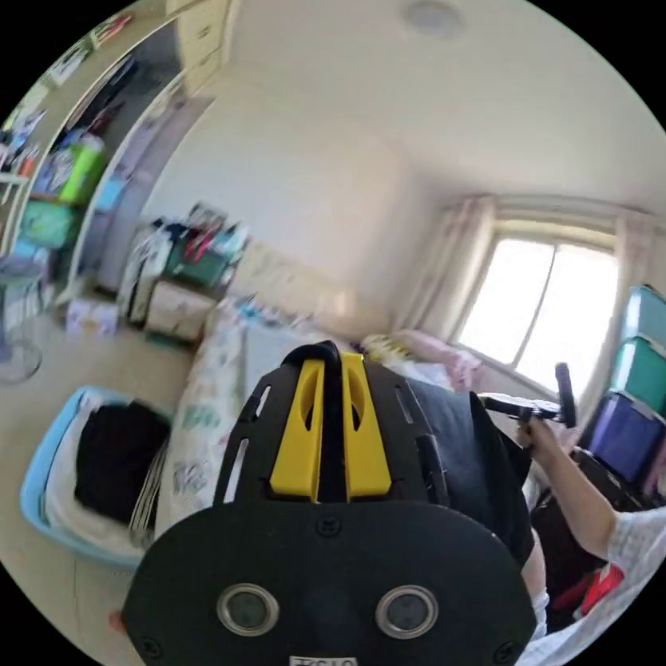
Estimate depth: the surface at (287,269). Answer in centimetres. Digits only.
220.1
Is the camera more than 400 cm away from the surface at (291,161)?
No
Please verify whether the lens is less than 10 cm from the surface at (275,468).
Yes
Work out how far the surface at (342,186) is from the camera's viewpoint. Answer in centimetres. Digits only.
216.6
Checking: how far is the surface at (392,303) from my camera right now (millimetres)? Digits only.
2895
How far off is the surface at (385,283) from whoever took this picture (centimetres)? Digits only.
275.2
